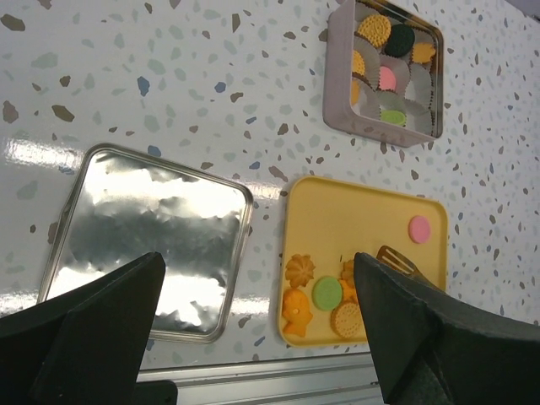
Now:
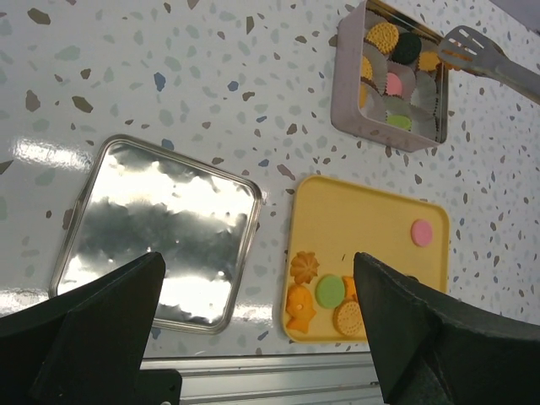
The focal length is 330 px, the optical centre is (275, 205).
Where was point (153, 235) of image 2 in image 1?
[143, 245]
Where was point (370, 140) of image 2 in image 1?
[364, 137]
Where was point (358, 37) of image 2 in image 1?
[348, 31]
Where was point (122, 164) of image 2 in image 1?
[108, 173]
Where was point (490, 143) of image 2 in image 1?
[488, 134]
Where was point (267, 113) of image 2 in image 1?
[257, 114]
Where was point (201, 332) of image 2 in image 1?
[195, 341]
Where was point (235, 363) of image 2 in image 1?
[232, 370]
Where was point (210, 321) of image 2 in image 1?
[205, 329]
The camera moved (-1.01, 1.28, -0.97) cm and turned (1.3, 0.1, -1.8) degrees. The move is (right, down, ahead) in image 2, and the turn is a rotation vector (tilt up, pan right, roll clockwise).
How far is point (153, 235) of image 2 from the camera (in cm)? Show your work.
Match in image 1: (143, 245)
Lens distortion: small
With the camera's turn undone = (143, 245) rotated by (-1.3, -0.1, 1.8) degrees = (141, 248)
Parallax in y = 248 - 235 = 13 px
Pixels from centre = 248 - 205 = 43 px
Depth = (focal length * move down - pixels from centre * move ahead) / parallax = (330 * 1.28 - 43 * (-0.97)) / 13 = (422.4 - (-41.71)) / 13 = 464.11 / 13 = 35.7 cm
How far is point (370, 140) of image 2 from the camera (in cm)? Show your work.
Match in image 1: (364, 137)
Lens distortion: small
With the camera's turn undone = (364, 137) rotated by (-1.3, -0.1, 1.8) degrees = (365, 148)
Parallax in y = 148 - 140 = 8 px, too small to triangulate
Depth ~ 50.5 cm
